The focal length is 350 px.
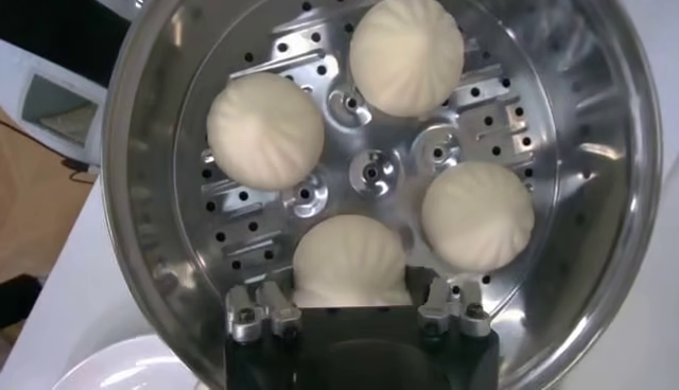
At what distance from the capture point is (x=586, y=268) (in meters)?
0.202

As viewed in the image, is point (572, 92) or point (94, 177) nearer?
point (572, 92)

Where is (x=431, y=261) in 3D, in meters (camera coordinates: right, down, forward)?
(0.069, 0.047, 0.272)

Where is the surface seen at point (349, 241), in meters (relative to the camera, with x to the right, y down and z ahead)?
(0.005, 0.027, 0.233)

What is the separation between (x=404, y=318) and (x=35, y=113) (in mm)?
1134

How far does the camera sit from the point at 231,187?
0.823 ft

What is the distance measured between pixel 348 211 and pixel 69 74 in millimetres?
953

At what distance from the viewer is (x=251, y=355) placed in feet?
0.427

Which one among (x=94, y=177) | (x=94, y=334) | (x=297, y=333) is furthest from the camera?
(x=94, y=177)

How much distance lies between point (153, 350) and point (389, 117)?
352mm

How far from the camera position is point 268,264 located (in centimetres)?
25.6

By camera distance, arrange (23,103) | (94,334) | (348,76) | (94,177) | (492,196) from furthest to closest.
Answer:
(94,177) > (23,103) > (94,334) > (348,76) > (492,196)

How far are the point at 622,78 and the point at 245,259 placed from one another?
10.20 inches

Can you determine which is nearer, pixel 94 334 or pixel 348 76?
pixel 348 76

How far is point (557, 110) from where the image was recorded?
23.8 centimetres

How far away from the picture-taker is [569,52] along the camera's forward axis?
0.216m

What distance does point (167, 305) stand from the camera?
186 millimetres

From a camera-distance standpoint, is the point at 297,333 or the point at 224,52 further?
the point at 224,52

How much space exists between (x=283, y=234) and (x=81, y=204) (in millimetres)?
1174

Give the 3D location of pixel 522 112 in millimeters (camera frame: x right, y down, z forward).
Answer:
(131, -64, 253)

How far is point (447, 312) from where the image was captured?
15.3 cm

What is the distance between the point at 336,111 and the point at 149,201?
0.444ft

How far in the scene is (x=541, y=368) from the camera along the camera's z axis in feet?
0.614
